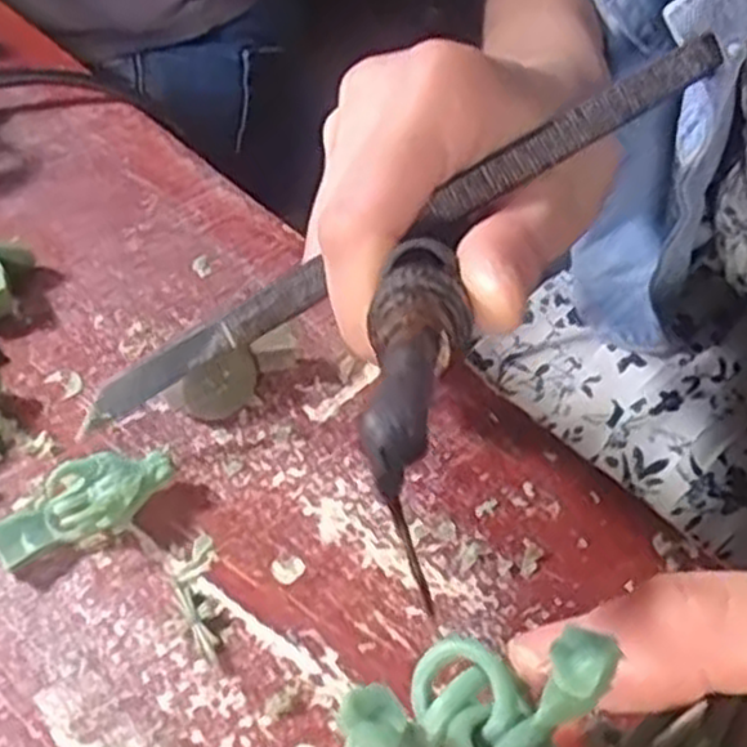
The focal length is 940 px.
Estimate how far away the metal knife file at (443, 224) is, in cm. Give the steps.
Endpoints: (86, 421), (721, 51)
Actual size ≈ 16.6 cm
Apparent size = √((721 − 86)² + (421 − 51)²) = 735 px
Depth = focal length × actual size / apparent size = 940 × 16.6 / 735 = 21.2 cm
